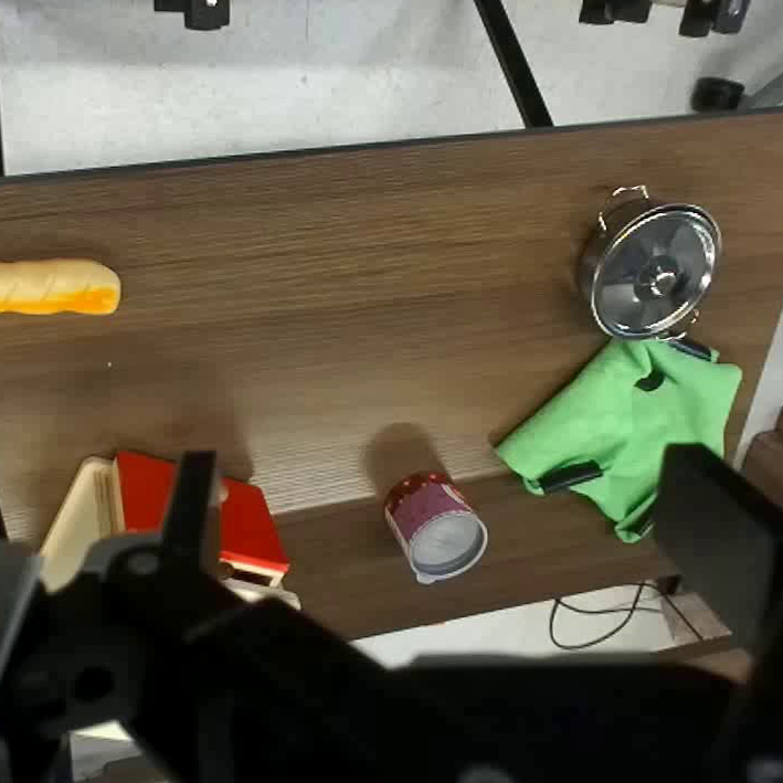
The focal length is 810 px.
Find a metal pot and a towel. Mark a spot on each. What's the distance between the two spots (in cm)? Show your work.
Metal pot: pixel (655, 243), depth ≈ 57.4 cm
Towel: pixel (606, 423), depth ≈ 66.0 cm
Difference across the image ≈ 13.1 cm
Depth difference = 66.0 − 57.4 = 8.6 cm
Distance = √(difference across the image² + depth difference²) = √(13.1² + 8.6²) = 15.7 cm
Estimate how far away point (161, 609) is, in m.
0.103
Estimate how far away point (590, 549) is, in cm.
75.6
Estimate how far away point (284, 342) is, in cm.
57.1
